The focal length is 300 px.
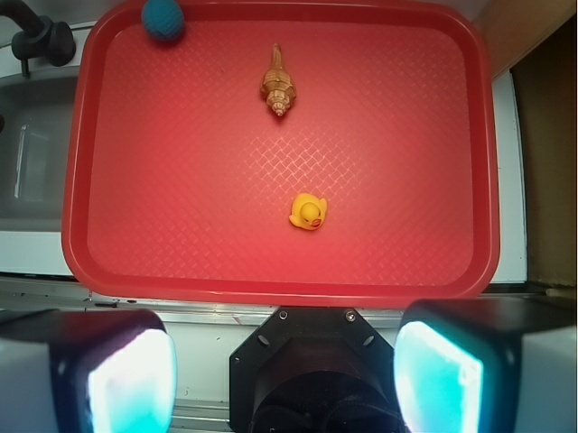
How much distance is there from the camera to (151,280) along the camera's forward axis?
281 millimetres

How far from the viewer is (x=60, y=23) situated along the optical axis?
0.283 m

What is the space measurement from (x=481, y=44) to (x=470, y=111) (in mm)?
70

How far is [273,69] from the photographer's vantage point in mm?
273

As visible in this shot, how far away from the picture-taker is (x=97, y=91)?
30.0 cm

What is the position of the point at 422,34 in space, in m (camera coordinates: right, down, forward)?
(0.154, -0.195, 0.295)

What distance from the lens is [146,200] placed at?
29.1 centimetres

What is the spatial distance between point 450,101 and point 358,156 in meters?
0.112

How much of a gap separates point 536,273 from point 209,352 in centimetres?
33.2

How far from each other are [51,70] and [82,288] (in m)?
0.246

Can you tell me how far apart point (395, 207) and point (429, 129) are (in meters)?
0.086

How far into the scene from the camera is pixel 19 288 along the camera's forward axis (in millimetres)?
295

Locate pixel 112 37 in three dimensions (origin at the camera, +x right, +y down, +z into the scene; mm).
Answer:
(-176, -199, 304)

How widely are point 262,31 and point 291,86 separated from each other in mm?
85

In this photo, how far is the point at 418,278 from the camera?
278 mm

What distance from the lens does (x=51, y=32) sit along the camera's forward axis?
0.279 meters

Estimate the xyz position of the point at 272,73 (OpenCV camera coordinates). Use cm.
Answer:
(-0.2, -13.5, 26.9)

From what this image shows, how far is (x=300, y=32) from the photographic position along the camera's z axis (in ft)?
0.980
